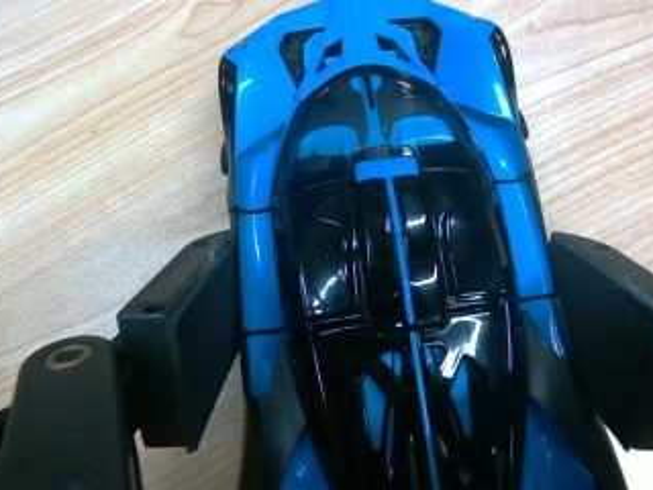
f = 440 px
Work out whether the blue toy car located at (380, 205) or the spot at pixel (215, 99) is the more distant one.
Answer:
spot at pixel (215, 99)
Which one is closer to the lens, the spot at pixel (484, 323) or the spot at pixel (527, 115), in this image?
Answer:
spot at pixel (484, 323)
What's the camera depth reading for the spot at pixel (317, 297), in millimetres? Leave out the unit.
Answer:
81
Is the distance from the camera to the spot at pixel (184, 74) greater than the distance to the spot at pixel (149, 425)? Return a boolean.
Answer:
True
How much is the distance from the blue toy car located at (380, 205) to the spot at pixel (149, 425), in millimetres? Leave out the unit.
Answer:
53
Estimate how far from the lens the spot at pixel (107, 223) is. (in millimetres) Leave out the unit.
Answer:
122
